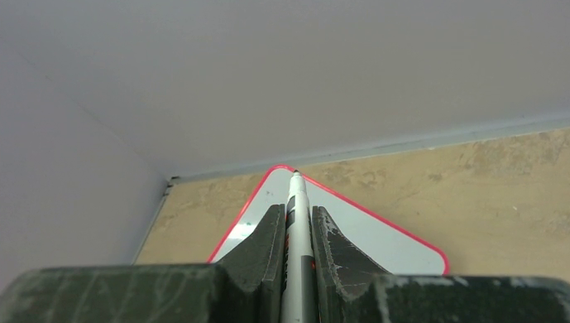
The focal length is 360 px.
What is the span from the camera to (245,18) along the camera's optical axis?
585 millimetres

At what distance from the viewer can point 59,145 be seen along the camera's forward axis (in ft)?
2.761

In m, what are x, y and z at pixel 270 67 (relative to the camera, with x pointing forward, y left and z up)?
(0.655, 0.027, 0.171)

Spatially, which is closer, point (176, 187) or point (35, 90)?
point (35, 90)

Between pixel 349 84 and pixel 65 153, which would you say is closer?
pixel 349 84

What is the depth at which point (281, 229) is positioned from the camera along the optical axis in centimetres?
11.3

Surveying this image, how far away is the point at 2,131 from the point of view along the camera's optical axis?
750mm

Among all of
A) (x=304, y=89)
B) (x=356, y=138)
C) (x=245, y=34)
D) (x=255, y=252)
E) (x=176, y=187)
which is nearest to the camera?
(x=255, y=252)

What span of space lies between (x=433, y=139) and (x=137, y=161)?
0.771 m

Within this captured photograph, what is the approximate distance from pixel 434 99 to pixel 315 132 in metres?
0.253

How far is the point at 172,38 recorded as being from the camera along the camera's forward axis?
655mm

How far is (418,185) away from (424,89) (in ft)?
0.563

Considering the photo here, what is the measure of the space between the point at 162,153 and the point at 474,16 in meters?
0.797

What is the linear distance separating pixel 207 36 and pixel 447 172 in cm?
49.0

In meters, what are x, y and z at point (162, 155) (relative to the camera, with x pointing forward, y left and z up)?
(0.989, 0.329, 0.017)

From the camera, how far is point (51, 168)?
0.822 metres

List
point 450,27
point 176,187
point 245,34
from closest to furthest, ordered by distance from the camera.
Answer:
1. point 450,27
2. point 245,34
3. point 176,187

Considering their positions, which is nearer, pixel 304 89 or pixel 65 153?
pixel 304 89

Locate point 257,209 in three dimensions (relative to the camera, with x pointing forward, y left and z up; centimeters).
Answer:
(53.1, 3.9, -7.0)

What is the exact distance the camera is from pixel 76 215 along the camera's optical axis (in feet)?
2.803

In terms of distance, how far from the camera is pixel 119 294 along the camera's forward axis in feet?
0.114

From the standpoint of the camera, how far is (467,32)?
20.11 inches

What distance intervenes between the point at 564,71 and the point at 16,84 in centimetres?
103.1
